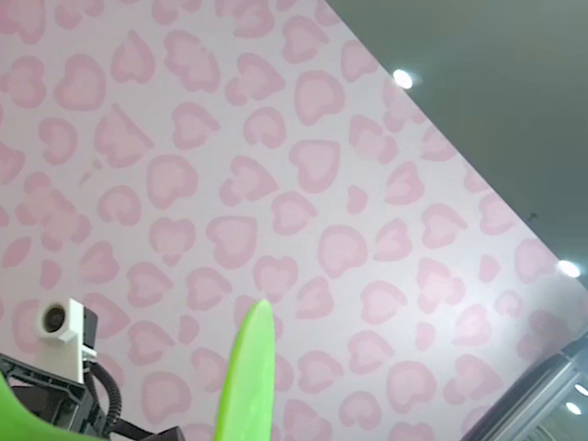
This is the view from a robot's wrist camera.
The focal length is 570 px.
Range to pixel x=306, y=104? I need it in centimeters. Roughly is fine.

81 centimeters.

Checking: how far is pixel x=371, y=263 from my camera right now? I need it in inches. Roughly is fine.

32 inches.

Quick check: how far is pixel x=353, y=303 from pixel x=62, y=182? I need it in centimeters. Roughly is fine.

43 centimeters.

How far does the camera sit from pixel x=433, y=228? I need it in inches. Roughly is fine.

33 inches.

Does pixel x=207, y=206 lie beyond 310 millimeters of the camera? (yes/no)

Yes.

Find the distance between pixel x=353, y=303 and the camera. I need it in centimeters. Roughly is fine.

82 centimeters.

